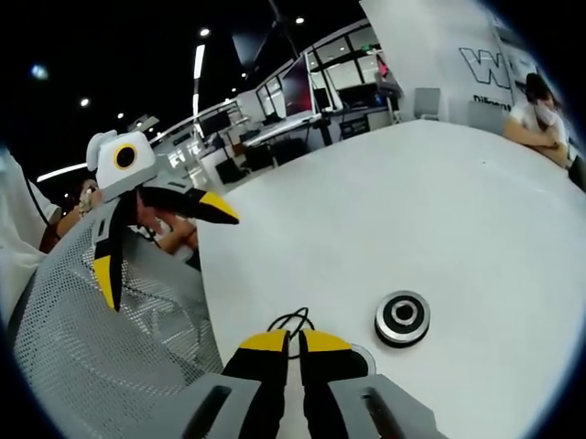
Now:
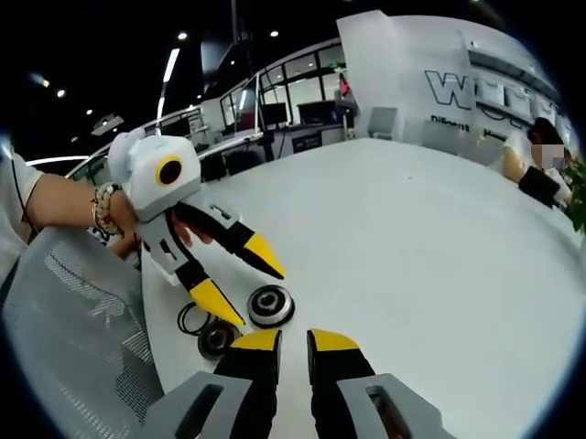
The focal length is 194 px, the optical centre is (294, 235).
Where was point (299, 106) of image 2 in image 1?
[339, 91]
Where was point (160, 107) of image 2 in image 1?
[195, 103]
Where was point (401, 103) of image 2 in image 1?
[442, 83]
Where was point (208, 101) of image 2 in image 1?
[244, 94]
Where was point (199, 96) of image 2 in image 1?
[233, 89]
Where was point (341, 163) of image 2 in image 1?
[409, 145]
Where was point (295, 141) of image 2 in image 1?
[342, 125]
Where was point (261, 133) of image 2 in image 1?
[319, 115]
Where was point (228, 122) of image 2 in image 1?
[268, 111]
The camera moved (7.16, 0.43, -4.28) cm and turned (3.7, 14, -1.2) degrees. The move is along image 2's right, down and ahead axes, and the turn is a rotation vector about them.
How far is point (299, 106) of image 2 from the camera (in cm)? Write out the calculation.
In image 1: (339, 91)
Lens distortion: too large to triangulate
Estimated depth ≈ 311.4 cm
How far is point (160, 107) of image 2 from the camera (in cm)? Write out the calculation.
In image 1: (195, 103)
Lens distortion: too large to triangulate
Estimated depth ≈ 331.1 cm
